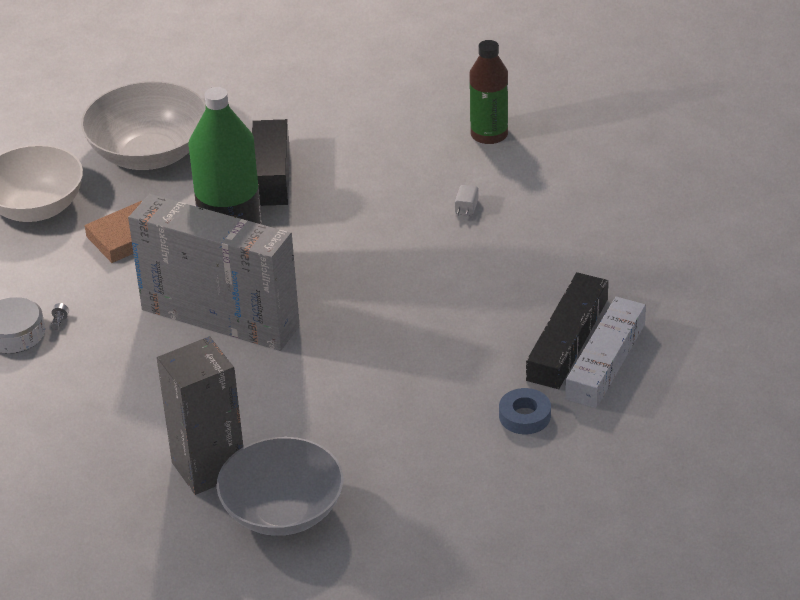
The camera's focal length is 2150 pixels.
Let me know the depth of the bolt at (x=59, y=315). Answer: about 2.96 m
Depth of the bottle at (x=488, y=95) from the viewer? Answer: about 3.19 m
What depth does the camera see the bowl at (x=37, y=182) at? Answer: about 3.20 m
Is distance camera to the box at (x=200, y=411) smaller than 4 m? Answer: yes
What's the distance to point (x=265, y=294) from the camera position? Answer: about 2.85 m
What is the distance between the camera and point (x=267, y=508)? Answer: about 2.68 m
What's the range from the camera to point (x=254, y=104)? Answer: about 3.35 m
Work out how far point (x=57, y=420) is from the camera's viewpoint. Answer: about 2.82 m
